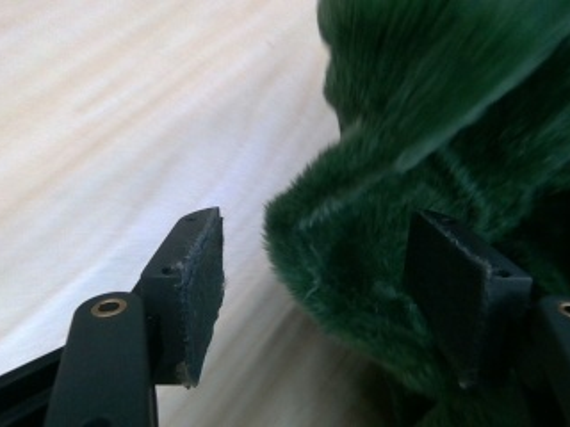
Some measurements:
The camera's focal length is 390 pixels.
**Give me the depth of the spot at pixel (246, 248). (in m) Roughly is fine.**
I'd say 0.16 meters.

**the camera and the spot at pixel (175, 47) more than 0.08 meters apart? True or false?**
true

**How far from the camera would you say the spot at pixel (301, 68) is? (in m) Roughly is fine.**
I'd say 0.21 meters.

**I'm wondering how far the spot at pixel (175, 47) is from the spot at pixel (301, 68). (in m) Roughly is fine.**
About 0.07 meters apart.

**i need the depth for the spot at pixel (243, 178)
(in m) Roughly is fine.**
Roughly 0.17 meters.

